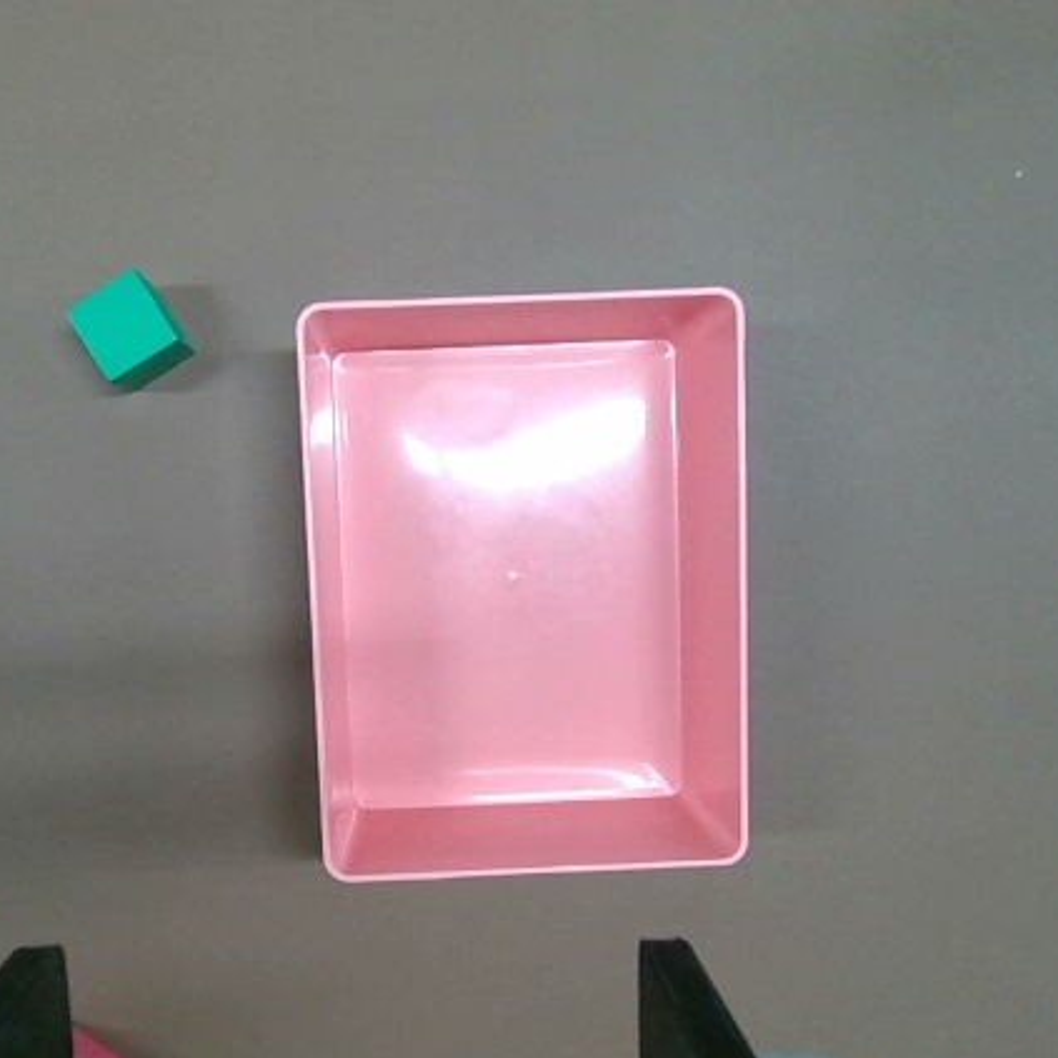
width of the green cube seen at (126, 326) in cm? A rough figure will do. 5 cm
